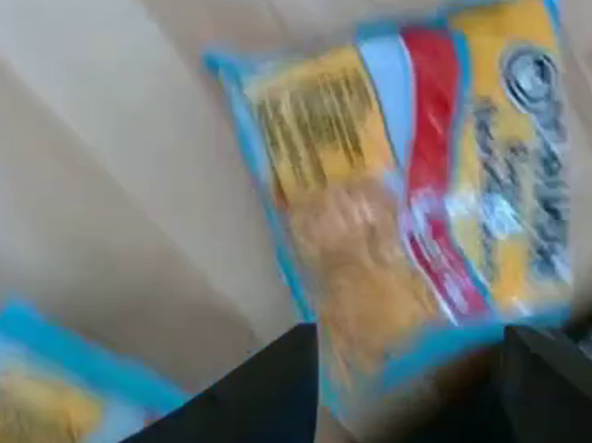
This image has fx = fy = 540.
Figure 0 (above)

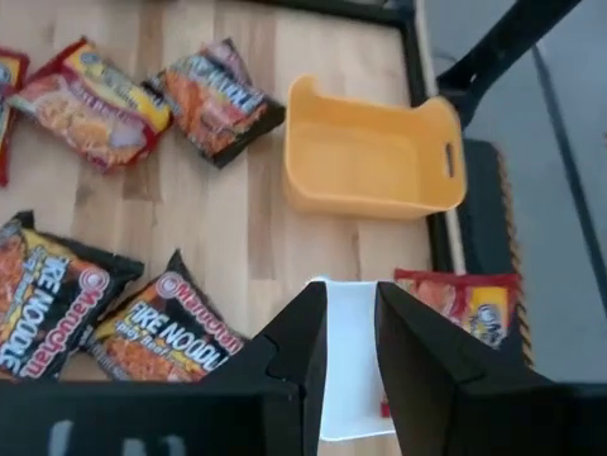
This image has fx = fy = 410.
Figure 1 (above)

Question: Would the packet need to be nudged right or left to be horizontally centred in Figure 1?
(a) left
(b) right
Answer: (b)

